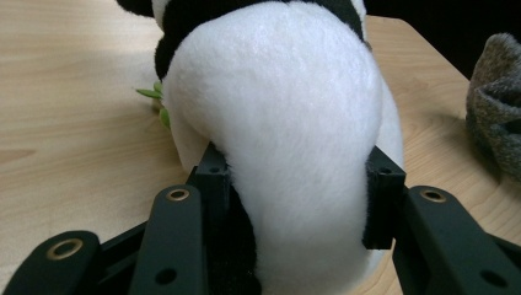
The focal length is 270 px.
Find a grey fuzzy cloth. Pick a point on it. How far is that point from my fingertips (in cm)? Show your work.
Where the fingertips would meet: pixel (283, 165), depth ≈ 11.4 cm
Grey fuzzy cloth: pixel (494, 89), depth ≈ 29.7 cm
Ahead = object depth − fingertip depth = 29.7 − 11.4 = 18.3 cm
Right of the fingertips ≈ 25.3 cm
Down from the fingertips ≈ -7.3 cm
Distance = √(ahead² + right² + down²) = √(18.3² + 25.3² + (-7.3)²) = 32.1 cm
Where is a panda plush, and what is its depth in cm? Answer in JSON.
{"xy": [277, 94], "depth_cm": 7.8}
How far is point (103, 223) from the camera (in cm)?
14.7
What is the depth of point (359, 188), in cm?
8.0
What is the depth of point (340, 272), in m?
0.08
